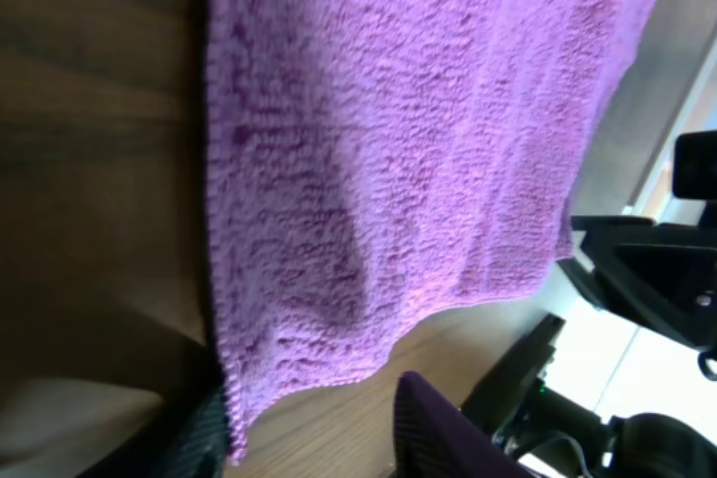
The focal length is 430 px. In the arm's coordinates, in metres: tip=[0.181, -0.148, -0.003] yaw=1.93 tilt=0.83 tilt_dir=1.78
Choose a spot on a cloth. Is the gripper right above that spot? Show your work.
Cloth: pixel (404, 112)
Going straight down, the gripper lands at: (267, 365)
Error right in the picture: about 0.047 m
Error up in the picture: about 0.051 m
Picture right, in the arm's axes = (cos(yaw), sin(yaw)) = (cos(1.93), sin(1.93)) = (-0.352, 0.936)
Picture up, in the arm's axes = (-sin(yaw), cos(yaw)) = (-0.936, -0.352)
Move = error right * picture right + error up * picture up = 0.047 * (-0.352, 0.936) + 0.051 * (-0.936, -0.352) = (-0.064, 0.026) m
New position = tip + move = (0.181, -0.148) + (-0.064, 0.026) = (0.117, -0.122) m
Length of the move = sqrt((-0.064)^2 + 0.026^2) = 0.069 m
Lined up (within 0.02 m)? 0.069 >= 0.02, so no
